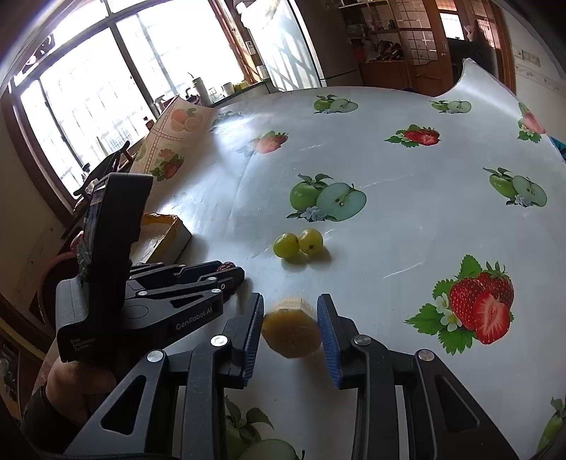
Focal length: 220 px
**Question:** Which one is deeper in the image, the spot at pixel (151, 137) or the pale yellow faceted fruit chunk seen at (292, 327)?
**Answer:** The spot at pixel (151, 137).

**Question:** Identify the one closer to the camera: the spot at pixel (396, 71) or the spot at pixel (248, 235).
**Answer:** The spot at pixel (248, 235).

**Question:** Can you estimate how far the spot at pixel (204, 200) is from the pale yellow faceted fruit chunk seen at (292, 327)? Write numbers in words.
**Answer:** Eleven inches.

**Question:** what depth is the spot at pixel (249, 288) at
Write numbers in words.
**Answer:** Eight inches.

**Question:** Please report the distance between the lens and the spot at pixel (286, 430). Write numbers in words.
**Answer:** Four inches.

